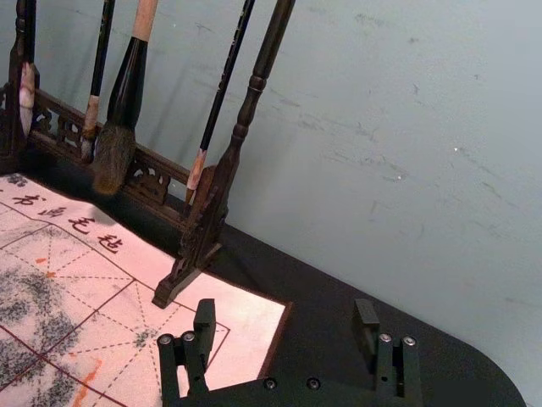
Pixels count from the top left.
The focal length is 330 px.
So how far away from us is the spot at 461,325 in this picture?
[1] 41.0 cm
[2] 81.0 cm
1
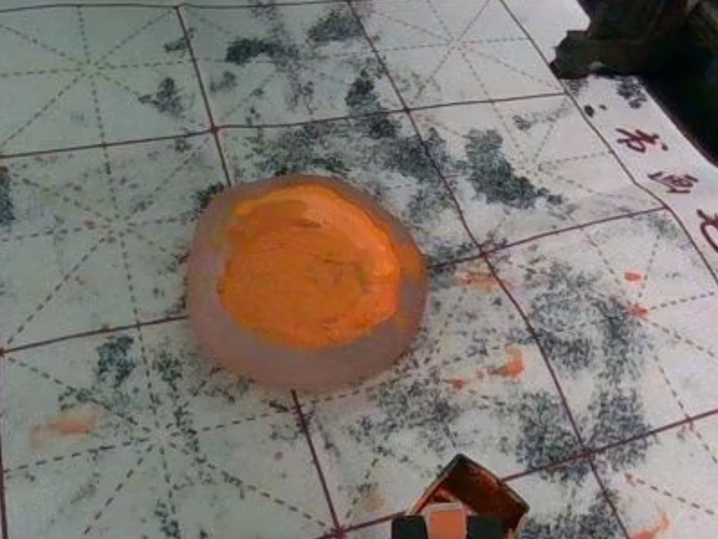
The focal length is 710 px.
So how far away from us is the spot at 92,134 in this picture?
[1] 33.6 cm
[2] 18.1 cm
1
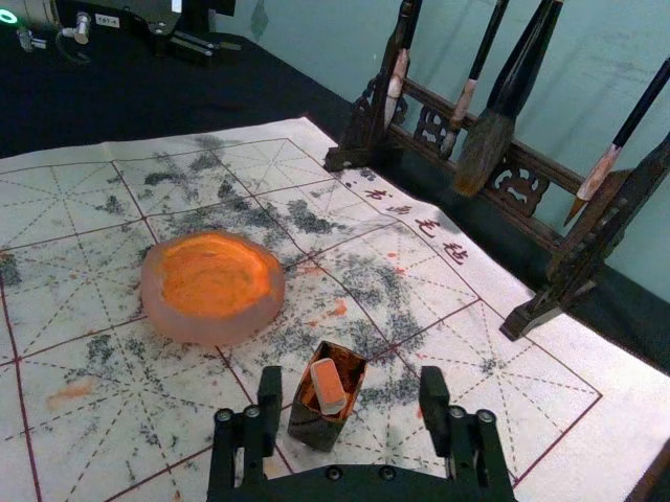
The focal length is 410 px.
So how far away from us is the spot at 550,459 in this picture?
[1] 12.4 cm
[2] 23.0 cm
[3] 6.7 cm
2
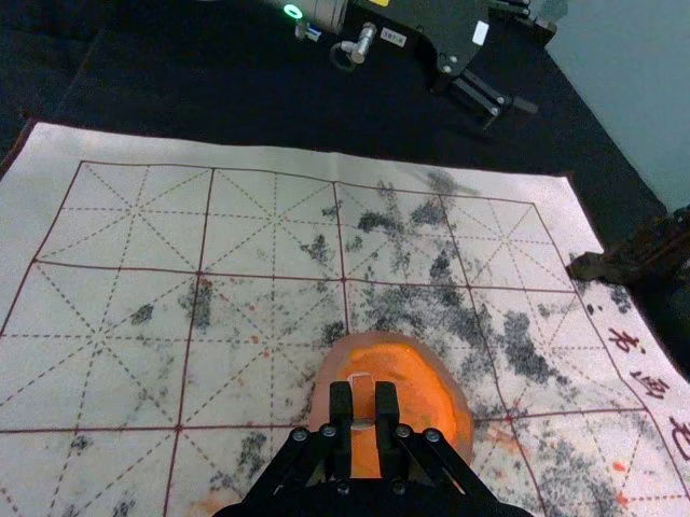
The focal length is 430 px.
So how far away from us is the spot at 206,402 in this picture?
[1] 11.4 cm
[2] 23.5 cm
2
